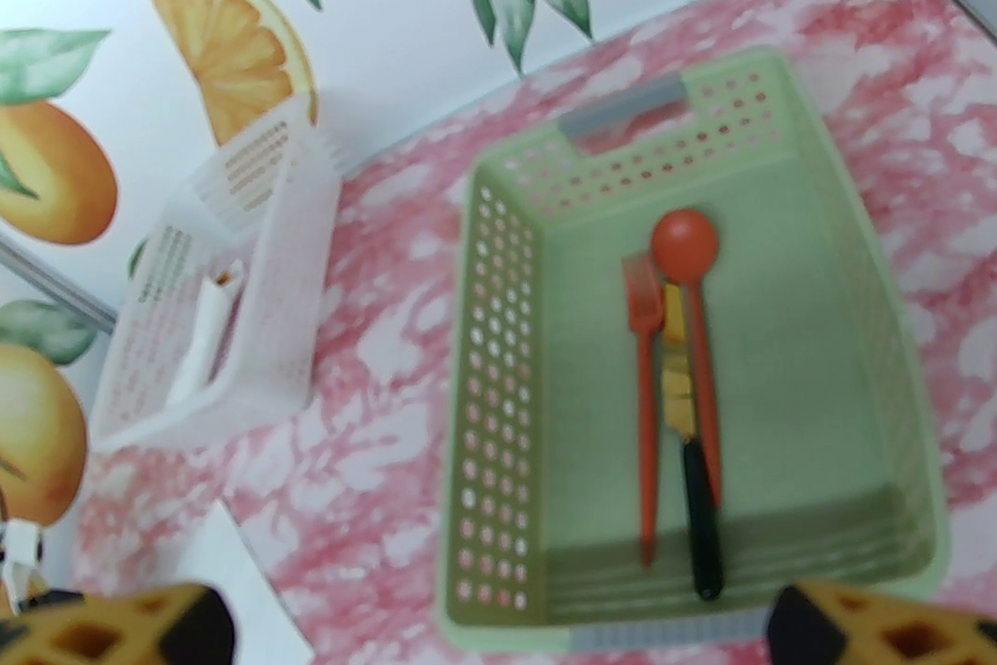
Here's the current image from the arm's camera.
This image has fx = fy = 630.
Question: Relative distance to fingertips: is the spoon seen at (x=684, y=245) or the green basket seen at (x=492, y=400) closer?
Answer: The green basket.

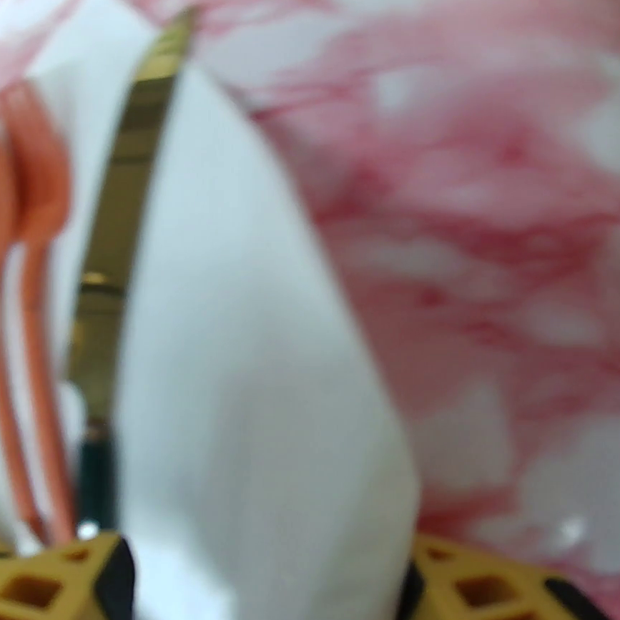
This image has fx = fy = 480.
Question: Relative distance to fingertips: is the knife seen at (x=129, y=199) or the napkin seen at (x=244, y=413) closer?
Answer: The napkin.

